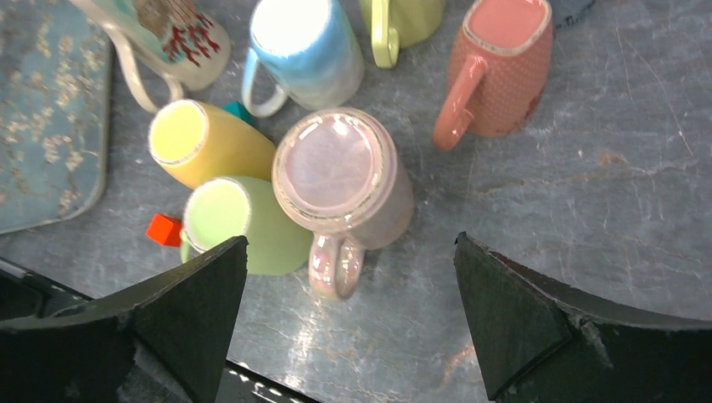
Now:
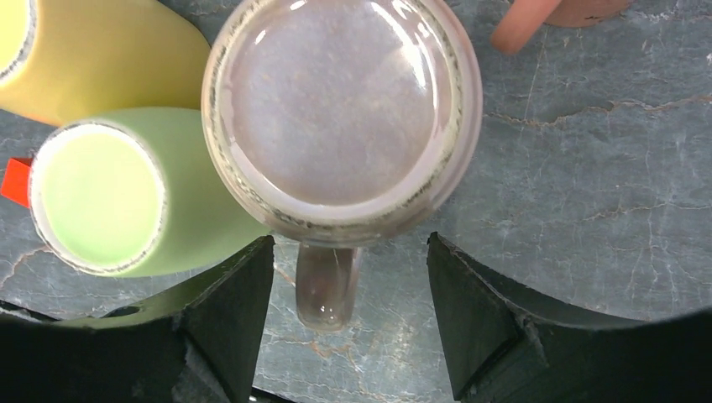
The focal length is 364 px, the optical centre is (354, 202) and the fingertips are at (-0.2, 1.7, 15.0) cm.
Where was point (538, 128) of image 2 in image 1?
[477, 196]
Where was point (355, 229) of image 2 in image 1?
[336, 220]
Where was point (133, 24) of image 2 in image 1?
[241, 138]
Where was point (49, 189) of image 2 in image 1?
[195, 210]
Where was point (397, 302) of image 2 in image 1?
[386, 317]
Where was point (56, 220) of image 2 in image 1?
[194, 224]
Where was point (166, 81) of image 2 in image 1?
[253, 166]
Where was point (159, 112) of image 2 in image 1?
[250, 178]
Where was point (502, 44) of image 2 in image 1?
[436, 144]
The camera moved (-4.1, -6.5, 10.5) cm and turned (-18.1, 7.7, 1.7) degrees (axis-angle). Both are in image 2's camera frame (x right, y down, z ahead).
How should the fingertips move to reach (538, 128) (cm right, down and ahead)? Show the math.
In image 1: (477, 196)
Lens distortion: small
Without the rotation = (477, 196) rotated by (18.1, -7.7, -1.7) degrees = (428, 76)
Shift in x = 428 - 538 = -110 px
Pixels from centre = 428 - 354 = 74 px
Depth = (focal length * move right - pixels from centre * move ahead) / shift = (364 * (-4.1) - 74 * 10.5) / (-110) = (-1492.4 - 777) / (-110) = -2269.4 / (-110) = 20.6 cm
Right of the camera = (x - centre x) * depth / focal length = (538 - 354) * 20.6 / 364 = 10.4 cm
Down from the camera = (y - centre y) * depth / focal length = (128 - 202) * 20.6 / 364 = -4.2 cm
From the fingertips = (right, down, depth) - fingertips = (10.4, -4.2, 20.6) - (-0.2, 1.7, 15.0) = (10.6, -5.9, 5.6) cm
Is that point where the fingertips would close? no
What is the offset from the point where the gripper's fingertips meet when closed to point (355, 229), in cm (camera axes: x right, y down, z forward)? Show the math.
In image 1: (336, 220)
Lens distortion: small
Without the rotation = (336, 220) rotated by (18.1, -7.7, -1.7) degrees = (283, 103)
Shift in y = 103 - 229 = -126 px
Pixels from centre = 103 - 202 = -99 px
Depth = (focal length * move down - pixels from centre * move ahead) / shift = (364 * (-6.5) - (-99) * 10.5) / (-126) = (-2366 - (-1039.5)) / (-126) = -1326.5 / (-126) = 10.5 cm
Right of the camera = (x - centre x) * depth / focal length = (355 - 354) * 10.5 / 364 = 0.0 cm
Down from the camera = (y - centre y) * depth / focal length = (229 - 202) * 10.5 / 364 = 0.8 cm
From the fingertips = (right, down, depth) - fingertips = (0.0, 0.8, 10.5) - (-0.2, 1.7, 15.0) = (0.2, -0.9, -4.5) cm
Is that point where the fingertips would close? no
